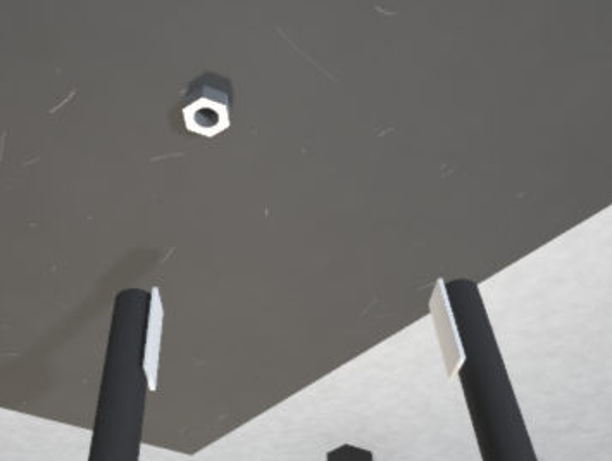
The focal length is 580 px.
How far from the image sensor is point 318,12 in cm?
19.7

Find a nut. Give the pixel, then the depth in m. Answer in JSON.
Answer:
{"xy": [207, 119], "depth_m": 0.225}

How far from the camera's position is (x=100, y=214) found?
26.8 cm

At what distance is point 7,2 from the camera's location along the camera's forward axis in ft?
0.609

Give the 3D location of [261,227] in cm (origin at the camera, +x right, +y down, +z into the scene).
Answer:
(-2.2, -0.2, 28.1)

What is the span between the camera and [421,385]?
256.4 centimetres

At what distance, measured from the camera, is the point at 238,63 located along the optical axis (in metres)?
0.210

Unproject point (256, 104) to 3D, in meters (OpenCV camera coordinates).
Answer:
(-0.020, -0.049, 0.225)

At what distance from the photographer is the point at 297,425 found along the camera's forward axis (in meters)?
2.830

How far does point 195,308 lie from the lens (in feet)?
1.086

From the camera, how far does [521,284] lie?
202.1cm
